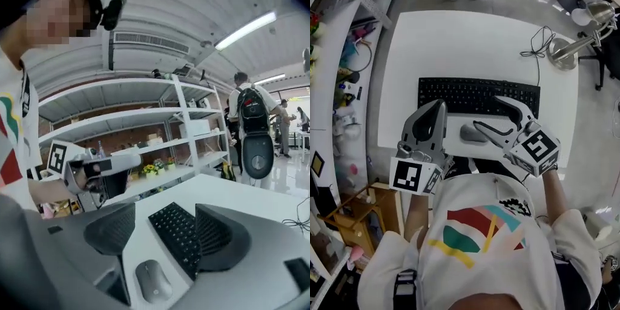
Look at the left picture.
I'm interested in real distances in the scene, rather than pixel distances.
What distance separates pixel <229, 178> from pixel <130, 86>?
~80.7 in
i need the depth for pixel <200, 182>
~19.3 in
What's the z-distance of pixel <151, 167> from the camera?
~46.9 in
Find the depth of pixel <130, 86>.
~38.7 in
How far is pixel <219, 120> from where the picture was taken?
~83.5 in
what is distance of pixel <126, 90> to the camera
~41.6 in
